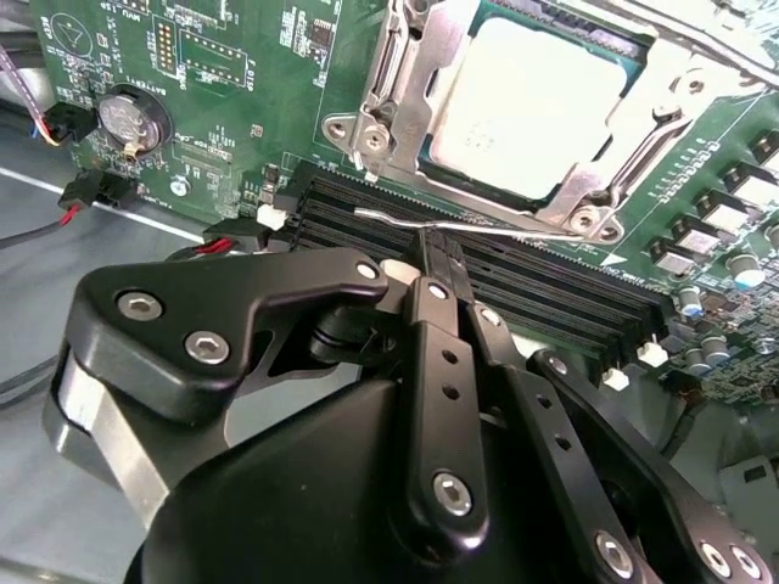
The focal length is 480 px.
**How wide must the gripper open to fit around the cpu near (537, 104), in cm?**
4.4 cm

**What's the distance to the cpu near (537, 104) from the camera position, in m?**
0.123 m

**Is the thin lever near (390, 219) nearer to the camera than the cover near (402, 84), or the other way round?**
The cover

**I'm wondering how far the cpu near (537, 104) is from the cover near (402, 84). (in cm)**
3.6 cm

